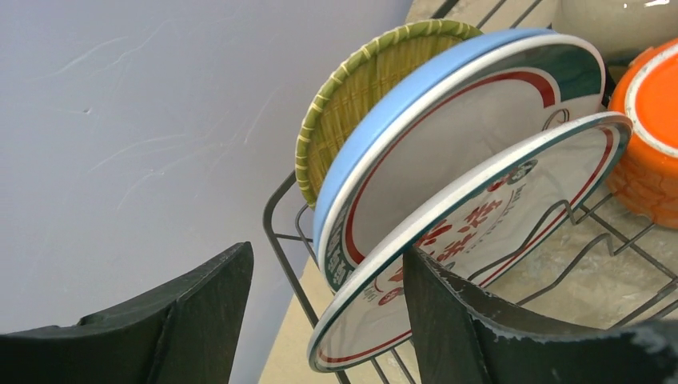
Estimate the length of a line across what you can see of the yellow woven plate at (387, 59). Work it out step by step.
Physical size: about 13.0 cm
Opposite edges: (295, 168), (439, 19)
Apparent size = sqrt((439 - 295)^2 + (168 - 19)^2) = 207 px
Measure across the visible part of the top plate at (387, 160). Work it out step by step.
Physical size: about 15.1 cm
Opposite edges: (314, 222), (580, 39)
Apparent size = sqrt((580 - 314)^2 + (222 - 39)^2) = 323 px
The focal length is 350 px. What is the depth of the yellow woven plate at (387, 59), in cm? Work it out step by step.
Distance from the camera = focal length * physical size / apparent size = 350 * 13.0 / 207 = 22.0 cm
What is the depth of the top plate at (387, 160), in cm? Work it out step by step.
Distance from the camera = focal length * physical size / apparent size = 350 * 15.1 / 323 = 16.4 cm
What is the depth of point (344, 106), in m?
0.223
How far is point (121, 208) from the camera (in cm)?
27.8
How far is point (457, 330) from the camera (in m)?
0.078
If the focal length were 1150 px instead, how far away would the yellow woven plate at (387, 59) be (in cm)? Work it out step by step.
Distance from the camera = focal length * physical size / apparent size = 1150 * 13.0 / 207 = 72.2 cm
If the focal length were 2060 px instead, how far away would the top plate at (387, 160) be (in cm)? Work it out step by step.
Distance from the camera = focal length * physical size / apparent size = 2060 * 15.1 / 323 = 96.3 cm
